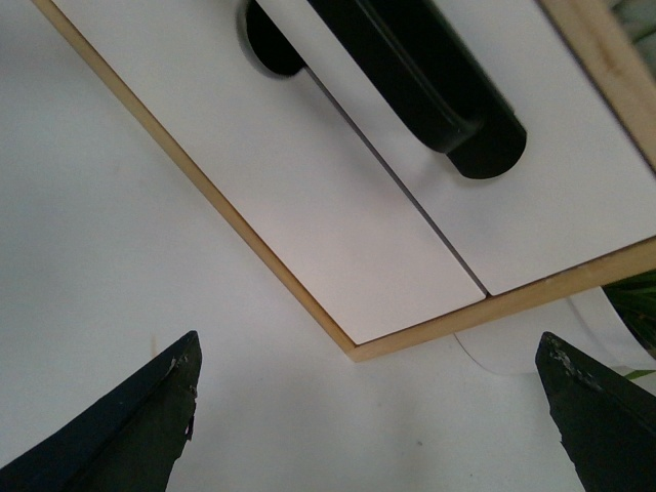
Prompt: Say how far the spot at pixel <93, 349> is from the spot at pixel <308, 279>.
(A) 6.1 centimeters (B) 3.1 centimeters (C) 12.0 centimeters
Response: (C) 12.0 centimeters

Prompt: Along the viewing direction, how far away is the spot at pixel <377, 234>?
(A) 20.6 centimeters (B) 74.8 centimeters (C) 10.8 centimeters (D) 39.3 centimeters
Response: (A) 20.6 centimeters

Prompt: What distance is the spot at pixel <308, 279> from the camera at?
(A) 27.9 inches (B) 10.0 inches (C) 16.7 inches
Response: (B) 10.0 inches

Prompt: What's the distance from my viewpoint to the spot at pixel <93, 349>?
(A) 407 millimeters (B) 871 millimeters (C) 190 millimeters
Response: (C) 190 millimeters

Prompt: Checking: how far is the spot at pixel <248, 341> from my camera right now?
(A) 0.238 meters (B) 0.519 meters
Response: (A) 0.238 meters

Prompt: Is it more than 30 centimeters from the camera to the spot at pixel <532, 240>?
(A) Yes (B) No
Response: (B) No

